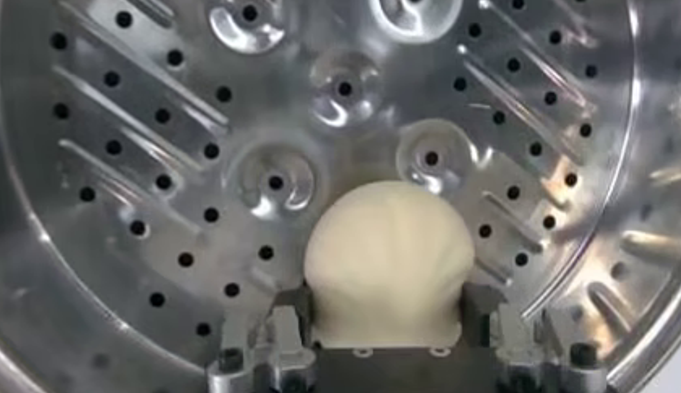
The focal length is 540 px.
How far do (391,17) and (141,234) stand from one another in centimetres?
14.6

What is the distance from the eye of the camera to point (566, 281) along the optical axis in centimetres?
25.9

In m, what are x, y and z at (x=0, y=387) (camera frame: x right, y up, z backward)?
(-0.102, -0.057, -0.166)

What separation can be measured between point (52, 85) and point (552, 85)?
22.0cm

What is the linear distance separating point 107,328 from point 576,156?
0.229 meters

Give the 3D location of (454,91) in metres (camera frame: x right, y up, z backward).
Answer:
(0.053, 0.048, -0.242)

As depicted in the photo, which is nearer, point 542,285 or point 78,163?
point 78,163

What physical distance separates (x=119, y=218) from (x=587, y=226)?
21.9 cm

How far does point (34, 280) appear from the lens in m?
0.219

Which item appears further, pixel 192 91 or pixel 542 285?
pixel 542 285

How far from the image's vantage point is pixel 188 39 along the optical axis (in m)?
0.224

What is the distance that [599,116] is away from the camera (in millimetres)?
249

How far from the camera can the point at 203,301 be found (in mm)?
248

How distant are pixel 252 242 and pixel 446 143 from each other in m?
0.100

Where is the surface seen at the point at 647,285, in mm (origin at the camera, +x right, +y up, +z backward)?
(127, -36, -214)

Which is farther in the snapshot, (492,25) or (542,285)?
(542,285)

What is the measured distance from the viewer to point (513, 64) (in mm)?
246

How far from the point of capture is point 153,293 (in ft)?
0.803

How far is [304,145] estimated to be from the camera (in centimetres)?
23.8

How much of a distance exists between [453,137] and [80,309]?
0.590ft

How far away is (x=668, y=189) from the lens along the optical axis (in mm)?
221
